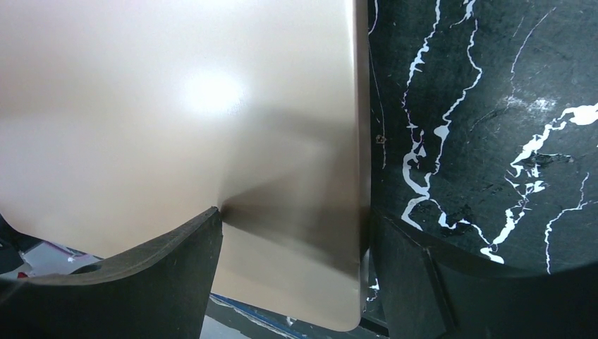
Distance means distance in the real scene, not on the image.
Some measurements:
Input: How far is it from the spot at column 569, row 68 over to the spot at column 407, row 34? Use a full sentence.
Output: From the spot at column 569, row 68 to the spot at column 407, row 34 it is 67 mm.
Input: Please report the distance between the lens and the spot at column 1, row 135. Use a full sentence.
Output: By my estimate, the spot at column 1, row 135 is 237 mm from the camera.
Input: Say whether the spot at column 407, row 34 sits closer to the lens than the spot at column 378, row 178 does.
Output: yes
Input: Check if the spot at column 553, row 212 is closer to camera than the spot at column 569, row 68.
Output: no
